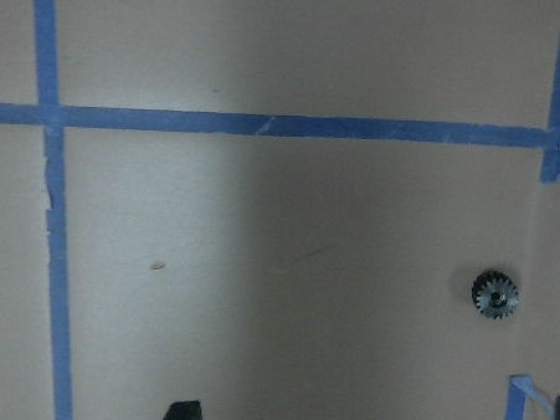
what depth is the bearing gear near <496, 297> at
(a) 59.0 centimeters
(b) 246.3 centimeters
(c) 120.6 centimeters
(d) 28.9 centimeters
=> (d) 28.9 centimeters
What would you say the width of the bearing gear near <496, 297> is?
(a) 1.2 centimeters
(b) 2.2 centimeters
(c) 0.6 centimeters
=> (b) 2.2 centimeters
